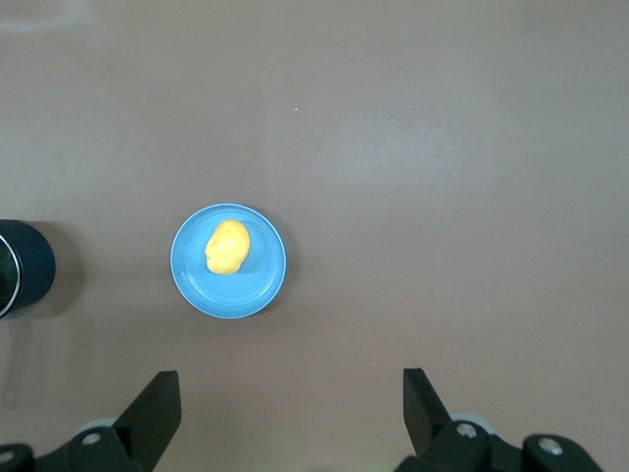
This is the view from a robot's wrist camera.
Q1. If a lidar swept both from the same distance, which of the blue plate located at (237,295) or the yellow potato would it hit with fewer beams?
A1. the yellow potato

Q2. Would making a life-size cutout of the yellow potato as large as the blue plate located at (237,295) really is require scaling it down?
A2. no

